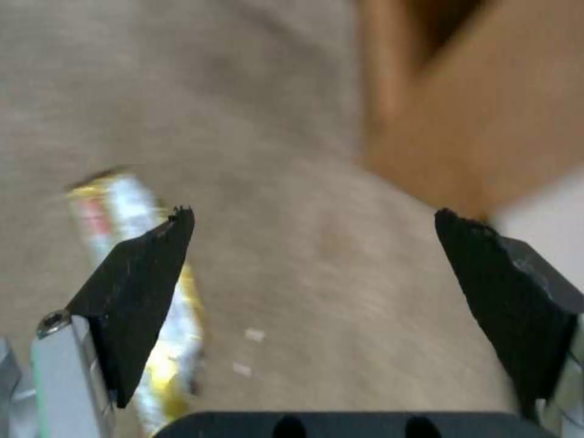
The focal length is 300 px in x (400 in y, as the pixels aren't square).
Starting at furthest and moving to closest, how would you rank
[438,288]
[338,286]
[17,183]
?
[438,288] > [338,286] > [17,183]

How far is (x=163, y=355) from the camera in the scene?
259mm

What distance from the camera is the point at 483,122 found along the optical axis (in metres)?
0.447

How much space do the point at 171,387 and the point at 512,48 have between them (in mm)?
486

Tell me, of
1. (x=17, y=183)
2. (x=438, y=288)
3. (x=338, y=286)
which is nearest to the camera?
(x=17, y=183)

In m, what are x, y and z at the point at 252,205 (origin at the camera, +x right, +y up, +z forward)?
(-0.049, 0.012, 0.365)

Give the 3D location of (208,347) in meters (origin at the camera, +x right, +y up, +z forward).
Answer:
(-0.082, -0.095, 0.288)

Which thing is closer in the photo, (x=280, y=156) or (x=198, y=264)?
(x=198, y=264)

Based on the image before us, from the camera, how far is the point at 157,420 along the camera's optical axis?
0.247 meters

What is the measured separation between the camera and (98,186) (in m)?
0.286

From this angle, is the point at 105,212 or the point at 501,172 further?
the point at 501,172

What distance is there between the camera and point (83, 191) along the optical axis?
0.280 metres

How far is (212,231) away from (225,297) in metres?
0.058

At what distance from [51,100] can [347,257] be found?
0.364 metres

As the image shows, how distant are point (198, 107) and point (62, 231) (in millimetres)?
182

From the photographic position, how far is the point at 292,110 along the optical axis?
17.90 inches

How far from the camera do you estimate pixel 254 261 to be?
341mm

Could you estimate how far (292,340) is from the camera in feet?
1.090

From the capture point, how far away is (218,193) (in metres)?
0.348

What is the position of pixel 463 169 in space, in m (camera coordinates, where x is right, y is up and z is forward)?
(0.304, 0.065, 0.517)

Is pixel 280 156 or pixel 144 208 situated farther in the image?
pixel 280 156

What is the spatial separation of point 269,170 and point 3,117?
267 millimetres

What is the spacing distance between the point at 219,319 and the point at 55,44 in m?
0.282
